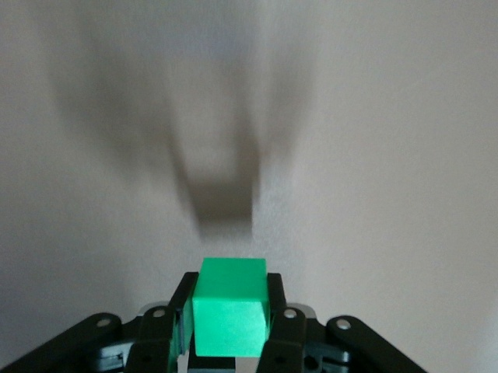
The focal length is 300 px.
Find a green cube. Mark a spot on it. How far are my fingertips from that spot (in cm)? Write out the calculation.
Where the fingertips would meet: pixel (232, 303), depth ≈ 16.4 cm
Green cube: pixel (230, 294), depth ≈ 12.9 cm
Ahead = object depth - fingertip depth = 12.9 - 16.4 = -3.5 cm
Right of the fingertips ≈ 0.1 cm
Down from the fingertips ≈ -1.7 cm
Total distance = √(ahead² + right² + down²) = √((-3.5)² + 0.1² + (-1.7)²) = 3.9 cm
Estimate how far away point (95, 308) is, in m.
0.232
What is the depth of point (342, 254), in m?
0.224
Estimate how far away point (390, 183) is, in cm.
20.1
